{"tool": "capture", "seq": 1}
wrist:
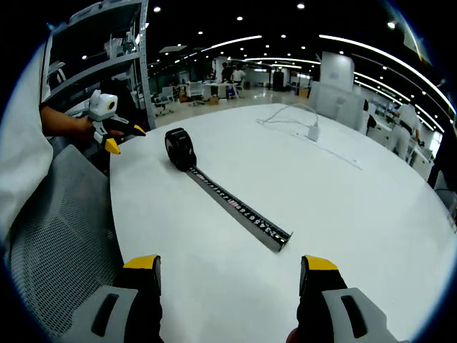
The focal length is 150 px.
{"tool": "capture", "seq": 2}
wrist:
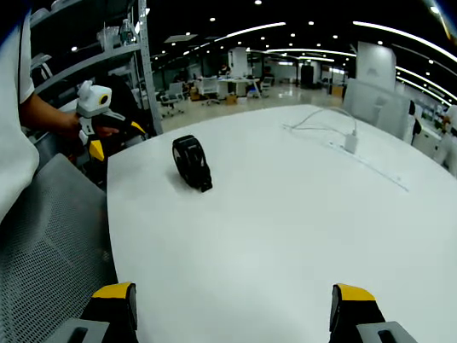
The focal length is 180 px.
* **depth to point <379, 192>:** 26.7 cm
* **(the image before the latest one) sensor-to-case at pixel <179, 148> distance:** 30.1 cm
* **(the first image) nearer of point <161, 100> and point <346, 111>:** point <346, 111>
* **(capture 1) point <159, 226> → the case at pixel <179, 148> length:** 16.3 cm
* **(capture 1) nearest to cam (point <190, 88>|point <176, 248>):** point <176, 248>
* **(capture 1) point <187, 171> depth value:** 32.0 cm
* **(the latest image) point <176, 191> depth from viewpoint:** 31.9 cm
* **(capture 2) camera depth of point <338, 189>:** 28.7 cm
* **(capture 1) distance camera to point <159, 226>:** 20.3 cm
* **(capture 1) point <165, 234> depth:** 19.3 cm
